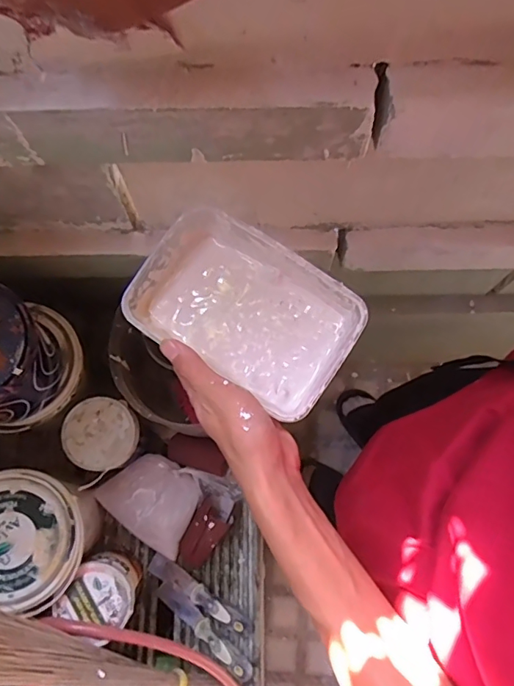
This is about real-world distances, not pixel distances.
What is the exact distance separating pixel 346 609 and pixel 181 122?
0.409m

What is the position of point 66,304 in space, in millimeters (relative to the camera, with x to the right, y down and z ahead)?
(-378, -76, 978)

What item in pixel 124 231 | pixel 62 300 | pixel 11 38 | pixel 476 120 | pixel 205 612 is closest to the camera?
pixel 11 38

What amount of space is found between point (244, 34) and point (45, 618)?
0.728 m

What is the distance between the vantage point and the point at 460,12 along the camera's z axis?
15.32 inches

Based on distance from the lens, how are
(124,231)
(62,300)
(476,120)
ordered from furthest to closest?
(62,300), (124,231), (476,120)

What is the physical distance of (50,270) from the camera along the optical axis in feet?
2.498

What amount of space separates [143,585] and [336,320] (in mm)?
666

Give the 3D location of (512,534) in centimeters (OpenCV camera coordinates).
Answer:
(16.1, 12.1, 31.2)

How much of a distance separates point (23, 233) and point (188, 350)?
18.00 inches

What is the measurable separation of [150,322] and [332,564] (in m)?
0.229

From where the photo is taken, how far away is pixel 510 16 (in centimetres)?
38.9

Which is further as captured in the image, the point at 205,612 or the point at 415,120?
the point at 205,612

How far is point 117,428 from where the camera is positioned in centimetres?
74.6

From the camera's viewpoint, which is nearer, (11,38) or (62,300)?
(11,38)

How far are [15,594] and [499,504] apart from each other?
2.052 feet

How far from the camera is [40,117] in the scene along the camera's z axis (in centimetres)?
43.7

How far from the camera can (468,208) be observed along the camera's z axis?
66.1 cm

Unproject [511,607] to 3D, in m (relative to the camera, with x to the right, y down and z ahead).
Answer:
(0.145, 0.151, 0.282)

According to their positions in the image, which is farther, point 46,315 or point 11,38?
point 46,315

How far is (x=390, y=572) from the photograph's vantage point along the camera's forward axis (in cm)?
39.4

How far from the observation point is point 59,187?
60.1cm

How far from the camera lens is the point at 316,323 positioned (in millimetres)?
411
